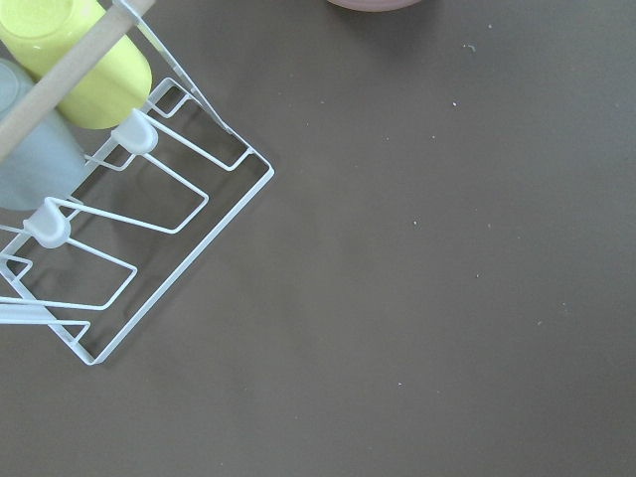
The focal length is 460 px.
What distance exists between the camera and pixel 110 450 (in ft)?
1.26

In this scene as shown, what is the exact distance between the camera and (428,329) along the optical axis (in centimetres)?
37.5

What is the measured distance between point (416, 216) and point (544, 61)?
0.18 meters

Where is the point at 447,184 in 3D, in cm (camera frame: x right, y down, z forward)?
(10.9, -4.8, 39.1)

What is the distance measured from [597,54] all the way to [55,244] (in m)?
0.44

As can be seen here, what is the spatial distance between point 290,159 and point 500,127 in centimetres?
18.2

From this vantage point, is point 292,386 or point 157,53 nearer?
point 292,386

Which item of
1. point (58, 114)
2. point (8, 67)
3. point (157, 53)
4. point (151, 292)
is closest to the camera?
point (8, 67)

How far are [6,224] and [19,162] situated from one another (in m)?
0.17

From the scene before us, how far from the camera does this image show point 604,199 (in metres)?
0.38

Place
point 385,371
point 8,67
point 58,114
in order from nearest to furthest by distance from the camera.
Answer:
point 8,67
point 58,114
point 385,371

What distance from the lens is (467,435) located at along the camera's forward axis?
1.183ft

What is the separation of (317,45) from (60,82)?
24.0 cm

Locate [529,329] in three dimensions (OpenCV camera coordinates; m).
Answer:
(0.168, 0.070, 0.368)

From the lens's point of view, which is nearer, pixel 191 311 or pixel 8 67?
pixel 8 67

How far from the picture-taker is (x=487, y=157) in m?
0.39

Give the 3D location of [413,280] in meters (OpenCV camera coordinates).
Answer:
(0.079, 0.033, 0.382)

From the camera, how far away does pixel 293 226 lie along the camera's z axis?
1.303 ft

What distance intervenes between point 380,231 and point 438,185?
0.06 m

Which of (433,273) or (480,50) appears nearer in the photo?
(433,273)

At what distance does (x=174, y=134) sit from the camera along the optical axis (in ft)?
1.00

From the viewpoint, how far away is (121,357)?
0.39 metres

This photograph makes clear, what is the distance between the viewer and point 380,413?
0.37m
